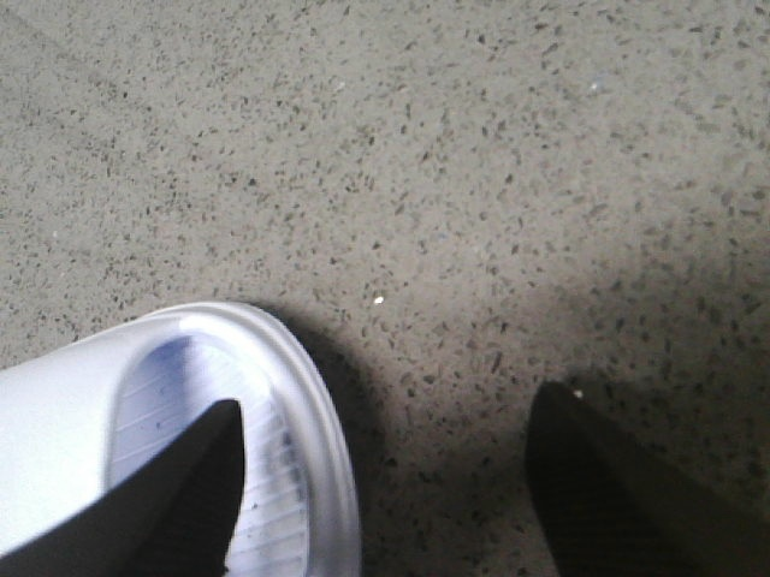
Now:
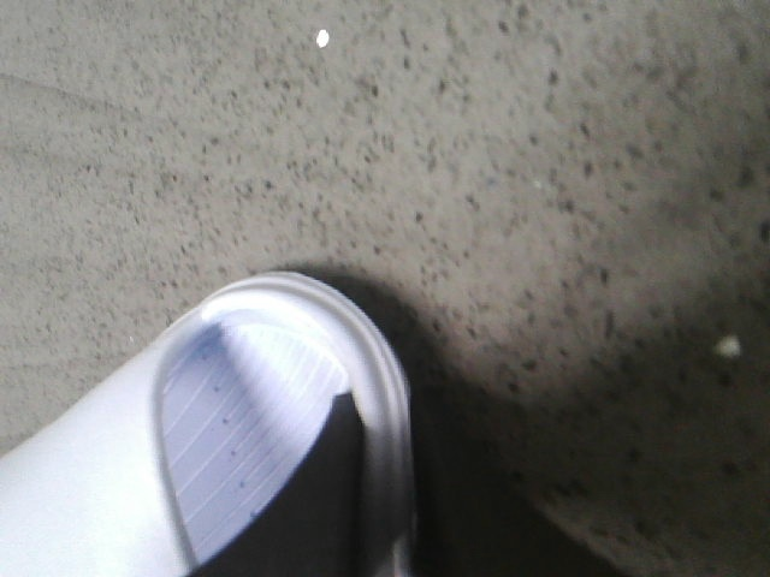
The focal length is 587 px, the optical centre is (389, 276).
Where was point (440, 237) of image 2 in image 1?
[389, 265]
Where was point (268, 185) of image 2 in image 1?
[252, 182]
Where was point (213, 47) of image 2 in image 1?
[239, 57]
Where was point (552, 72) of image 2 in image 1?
[510, 174]
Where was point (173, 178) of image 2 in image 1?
[159, 147]
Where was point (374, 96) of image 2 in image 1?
[369, 144]
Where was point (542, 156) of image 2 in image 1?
[485, 230]
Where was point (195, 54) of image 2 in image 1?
[220, 56]
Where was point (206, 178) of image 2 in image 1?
[193, 157]
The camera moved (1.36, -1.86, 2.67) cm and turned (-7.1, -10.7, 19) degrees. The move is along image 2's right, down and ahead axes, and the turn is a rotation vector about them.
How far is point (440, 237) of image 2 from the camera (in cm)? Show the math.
Same point in image 1: (389, 265)
Lens distortion: small
Without the rotation = (389, 265) rotated by (7.1, 10.7, -19) degrees = (483, 174)
Shift in y = 174 − 237 = -63 px
Pixels from centre = 174 − 276 = -102 px
Depth = (focal length × move down − pixels from centre × move ahead) / shift = (587 × (-1.86) − (-102) × 2.67) / (-63) = (-1091.82 − (-272.34)) / (-63) = -819.48 / (-63) = 13.0 cm
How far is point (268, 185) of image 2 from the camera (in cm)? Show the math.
Same point in image 1: (252, 182)
Lens distortion: small
Without the rotation = (252, 182) rotated by (7.1, 10.7, -19) degrees = (326, 143)
Shift in x = 326 − 268 = 58 px
Pixels from centre = 326 − 389 = -63 px
Depth = (focal length × move right − pixels from centre × move ahead) / shift = (587 × 1.36 − (-63) × 2.67) / 58 = (798.32 − (-168.21)) / 58 = 966.53 / 58 = 16.7 cm
